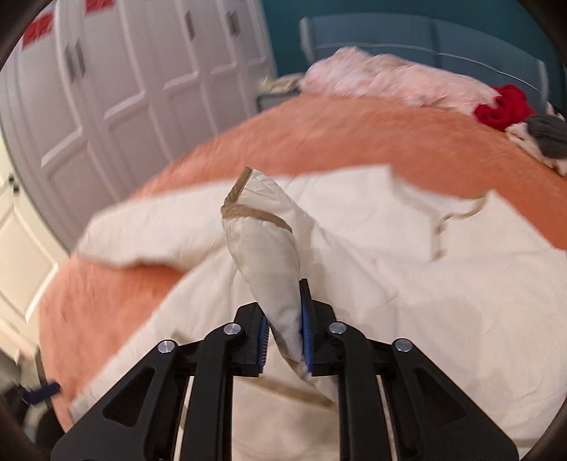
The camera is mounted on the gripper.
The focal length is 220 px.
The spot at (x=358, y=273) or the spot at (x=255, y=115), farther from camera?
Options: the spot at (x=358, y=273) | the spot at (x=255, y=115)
the spot at (x=255, y=115)
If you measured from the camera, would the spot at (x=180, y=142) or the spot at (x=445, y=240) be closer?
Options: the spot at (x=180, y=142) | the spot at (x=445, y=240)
the spot at (x=445, y=240)
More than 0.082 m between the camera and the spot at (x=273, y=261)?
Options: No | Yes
Yes
